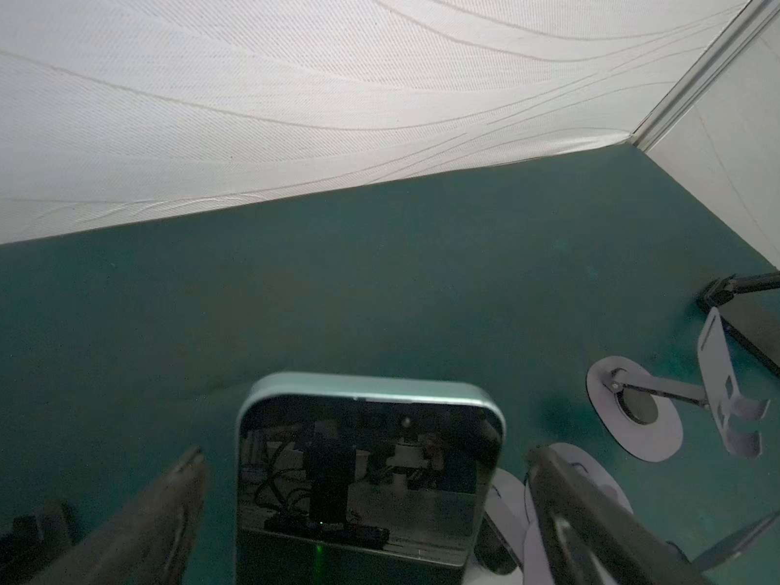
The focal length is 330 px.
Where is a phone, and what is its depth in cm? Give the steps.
Location: (362, 506)
Endpoints: (236, 478), (490, 480)
Size in the image = √((490 − 236)² + (480 − 478)²) = 254 px
Actual size ≈ 6.9 cm
Distance from the camera = focal length × actual size ÷ size in the image = 330 × 6.9 ÷ 254 = 9.0 cm
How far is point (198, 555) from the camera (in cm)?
19.1
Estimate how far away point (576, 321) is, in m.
0.334
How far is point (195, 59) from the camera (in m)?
0.233
